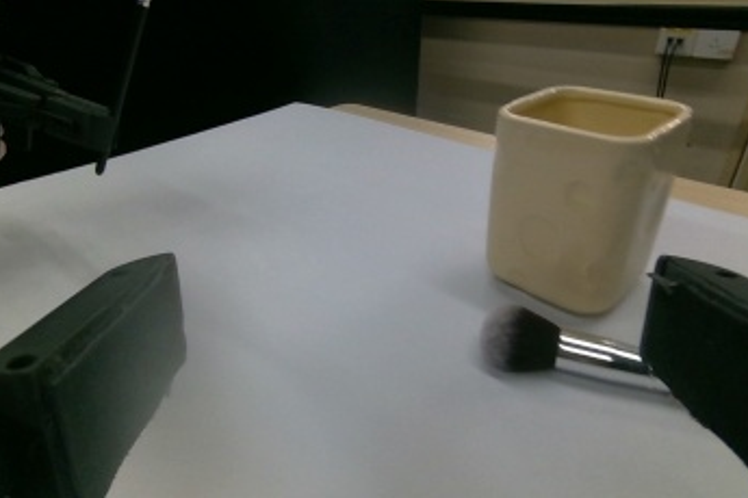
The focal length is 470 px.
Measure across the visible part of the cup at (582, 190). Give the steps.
Real span ≈ 13.3 cm
Endpoints: (564, 308), (598, 90)
Span in pixels = √((598 − 564)² + (308 − 90)²) = 221 px
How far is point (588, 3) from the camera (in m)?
1.015
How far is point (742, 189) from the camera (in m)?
1.263
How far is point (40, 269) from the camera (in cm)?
34.6
